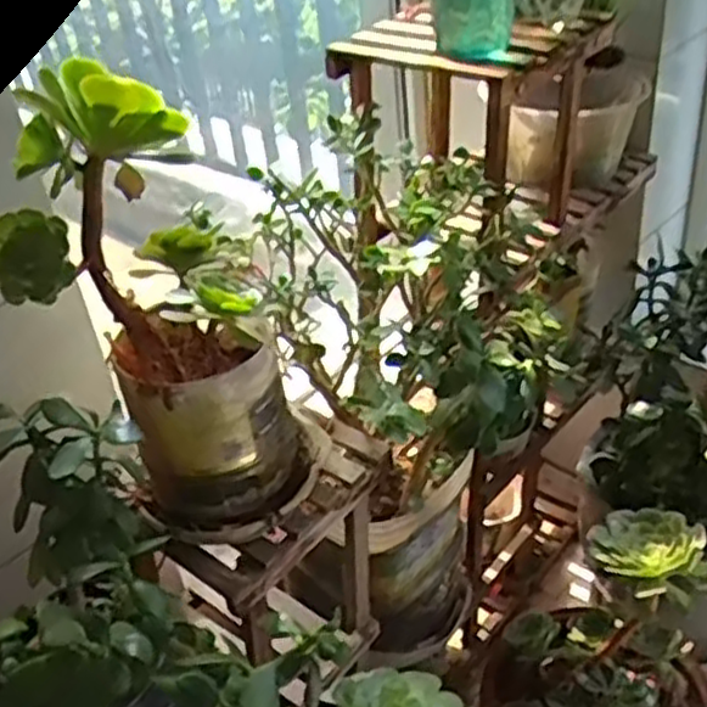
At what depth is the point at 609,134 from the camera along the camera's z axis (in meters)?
1.16

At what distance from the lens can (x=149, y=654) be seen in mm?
605

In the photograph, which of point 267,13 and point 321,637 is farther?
point 267,13

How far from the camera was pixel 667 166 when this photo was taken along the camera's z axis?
159.6 cm

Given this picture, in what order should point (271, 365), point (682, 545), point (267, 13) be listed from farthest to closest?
point (267, 13)
point (682, 545)
point (271, 365)

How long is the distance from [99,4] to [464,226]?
1.61 meters

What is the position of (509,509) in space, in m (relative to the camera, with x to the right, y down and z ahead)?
(0.287, 0.288, 1.570)

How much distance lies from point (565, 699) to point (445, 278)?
537mm

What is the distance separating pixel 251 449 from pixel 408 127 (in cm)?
86.9

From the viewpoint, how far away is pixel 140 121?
59.5 centimetres

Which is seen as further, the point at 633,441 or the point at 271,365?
the point at 633,441

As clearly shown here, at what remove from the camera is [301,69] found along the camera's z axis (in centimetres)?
195.9

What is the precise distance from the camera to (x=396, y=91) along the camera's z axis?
57.61 inches

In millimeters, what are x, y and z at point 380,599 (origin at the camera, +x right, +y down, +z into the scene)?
(35, 322, 1110)

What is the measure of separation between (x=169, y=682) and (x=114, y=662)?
0.217 feet

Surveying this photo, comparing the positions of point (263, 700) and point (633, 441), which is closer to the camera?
point (263, 700)

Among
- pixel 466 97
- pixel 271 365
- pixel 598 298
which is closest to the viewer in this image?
pixel 271 365

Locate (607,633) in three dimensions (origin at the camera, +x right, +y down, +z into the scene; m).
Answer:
(0.338, 0.372, 1.131)

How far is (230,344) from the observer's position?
0.79m

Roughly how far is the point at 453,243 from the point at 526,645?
55.0cm

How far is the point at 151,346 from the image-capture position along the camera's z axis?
735mm

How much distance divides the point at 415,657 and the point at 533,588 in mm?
439

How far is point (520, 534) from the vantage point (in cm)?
141.9
